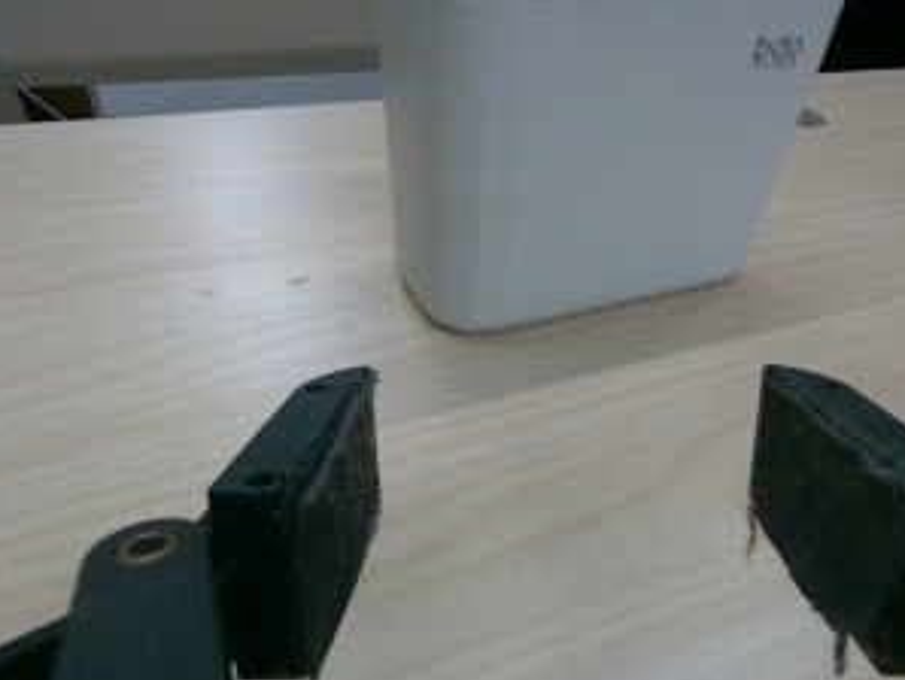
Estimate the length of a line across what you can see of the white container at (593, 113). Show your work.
Actual size: about 13.7 cm
Opposite edges: (393, 165), (778, 165)
Size in pixels = 778 - 393 = 385 px
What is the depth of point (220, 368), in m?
0.210
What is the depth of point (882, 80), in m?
0.576
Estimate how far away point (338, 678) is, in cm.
13.9
